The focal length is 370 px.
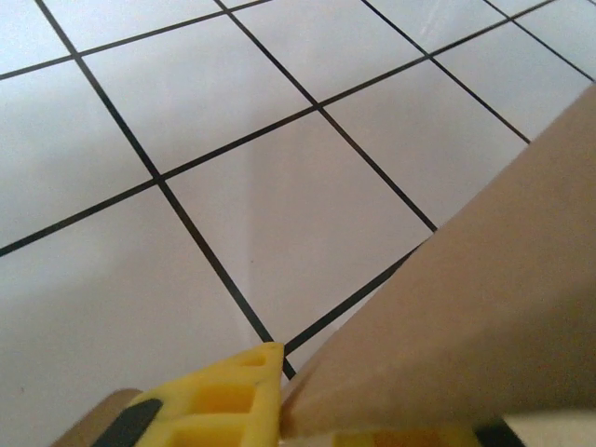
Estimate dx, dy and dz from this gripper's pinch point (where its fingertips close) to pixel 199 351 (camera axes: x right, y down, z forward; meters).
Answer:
(-0.039, 0.015, 0.051)

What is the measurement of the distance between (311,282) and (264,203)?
0.149 ft

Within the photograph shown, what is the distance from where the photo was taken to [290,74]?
0.225 metres

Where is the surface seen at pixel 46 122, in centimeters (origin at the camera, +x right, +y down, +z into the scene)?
(-12.7, -5.2, 18.5)

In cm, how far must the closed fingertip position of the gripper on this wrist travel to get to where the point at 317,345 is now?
6.1

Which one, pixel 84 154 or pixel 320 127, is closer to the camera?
pixel 84 154

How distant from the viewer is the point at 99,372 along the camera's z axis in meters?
0.136

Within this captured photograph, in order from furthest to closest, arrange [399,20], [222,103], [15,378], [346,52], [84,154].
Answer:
[399,20], [346,52], [222,103], [84,154], [15,378]

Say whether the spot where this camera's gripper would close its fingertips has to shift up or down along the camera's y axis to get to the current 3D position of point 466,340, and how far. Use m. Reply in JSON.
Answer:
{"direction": "up", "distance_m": 0.020}

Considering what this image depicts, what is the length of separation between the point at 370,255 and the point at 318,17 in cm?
18.2

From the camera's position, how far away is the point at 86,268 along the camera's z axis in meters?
0.153

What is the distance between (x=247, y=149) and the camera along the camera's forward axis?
19.4cm

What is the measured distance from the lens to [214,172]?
0.605 ft

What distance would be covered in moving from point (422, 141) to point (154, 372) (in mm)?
182

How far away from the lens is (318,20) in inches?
10.04

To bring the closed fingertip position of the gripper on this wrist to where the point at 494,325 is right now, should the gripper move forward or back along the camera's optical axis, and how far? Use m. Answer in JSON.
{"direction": "back", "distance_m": 0.053}

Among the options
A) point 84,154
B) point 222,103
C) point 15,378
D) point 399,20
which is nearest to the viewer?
point 15,378

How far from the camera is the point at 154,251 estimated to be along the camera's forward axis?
0.161 m

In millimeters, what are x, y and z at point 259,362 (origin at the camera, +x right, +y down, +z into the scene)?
(-8, 30, 79)

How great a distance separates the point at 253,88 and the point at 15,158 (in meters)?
0.126

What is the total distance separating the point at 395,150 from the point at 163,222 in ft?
0.427

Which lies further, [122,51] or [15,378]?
[122,51]

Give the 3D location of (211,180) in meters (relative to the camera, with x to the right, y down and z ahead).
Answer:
(-0.042, -0.022, 0.182)

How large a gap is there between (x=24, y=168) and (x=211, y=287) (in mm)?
107

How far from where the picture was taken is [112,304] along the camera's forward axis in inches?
5.83

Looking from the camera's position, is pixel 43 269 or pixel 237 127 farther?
pixel 237 127

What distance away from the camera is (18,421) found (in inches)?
4.96
